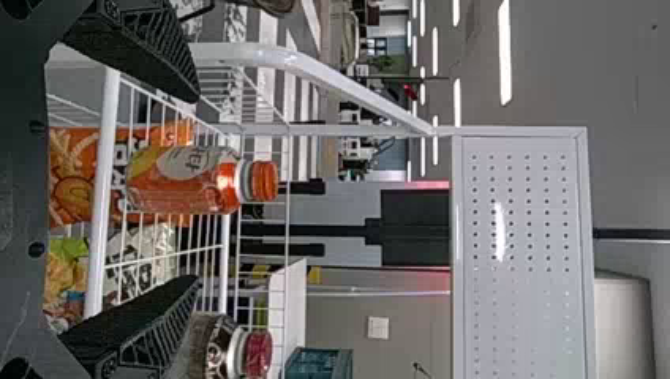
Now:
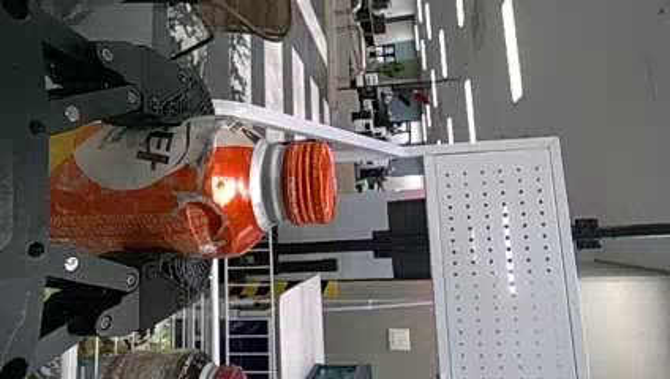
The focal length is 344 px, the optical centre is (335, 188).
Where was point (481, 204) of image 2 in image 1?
[505, 189]
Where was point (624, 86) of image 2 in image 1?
[611, 97]
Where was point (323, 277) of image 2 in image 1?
[308, 261]
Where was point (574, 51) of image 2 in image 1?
[565, 59]
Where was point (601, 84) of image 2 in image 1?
[588, 93]
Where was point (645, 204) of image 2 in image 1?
[619, 211]
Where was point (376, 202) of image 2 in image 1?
[369, 190]
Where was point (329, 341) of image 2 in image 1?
[310, 326]
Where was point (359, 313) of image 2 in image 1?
[341, 300]
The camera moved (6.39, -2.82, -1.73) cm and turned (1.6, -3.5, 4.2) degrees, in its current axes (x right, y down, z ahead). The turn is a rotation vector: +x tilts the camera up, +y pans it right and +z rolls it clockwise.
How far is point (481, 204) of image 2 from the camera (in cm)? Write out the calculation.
Match in image 1: (505, 189)
Lens distortion: small
With the camera's turn undone = (505, 189) rotated by (-1.6, 3.5, -4.2) degrees = (532, 185)
Shift in x = 532 - 481 = 51 px
Pixels from centre = 532 - 335 = 197 px
Depth = (focal length * move right - pixels from centre * move ahead) / shift = (344 * 6.39 - 197 * (-1.73)) / 51 = (2198.16 - (-340.81)) / 51 = 2538.97 / 51 = 49.8 cm
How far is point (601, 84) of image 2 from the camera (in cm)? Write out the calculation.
Match in image 1: (588, 93)
Lens distortion: small
With the camera's turn undone = (588, 93) rotated by (-1.6, 3.5, -4.2) degrees = (612, 79)
Shift in x = 612 - 601 = 11 px
Pixels from centre = 612 - 335 = 277 px
Depth = (focal length * move right - pixels from centre * move ahead) / shift = (344 * 6.39 - 277 * (-1.73)) / 11 = (2198.16 - (-479.21)) / 11 = 2677.37 / 11 = 243.4 cm
